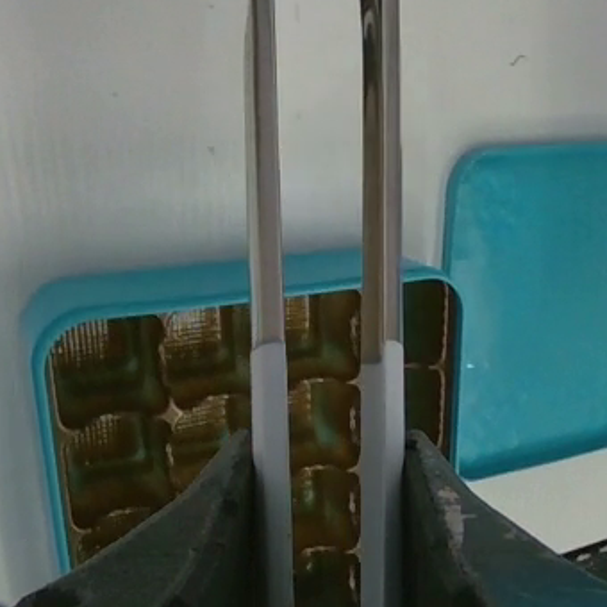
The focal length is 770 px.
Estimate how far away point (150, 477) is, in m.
0.316
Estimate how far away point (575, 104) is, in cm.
41.5
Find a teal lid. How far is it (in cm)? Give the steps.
Location: (577, 215)
Edge pixels: (575, 143), (583, 452)
Apparent span = √((583 - 575)² + (452 - 143)²) = 309 px
Actual span ≈ 19.1 cm
Distance from the camera = focal length · actual span / apparent span = 770 · 19.1 / 309 = 47.6 cm
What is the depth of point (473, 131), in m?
0.391
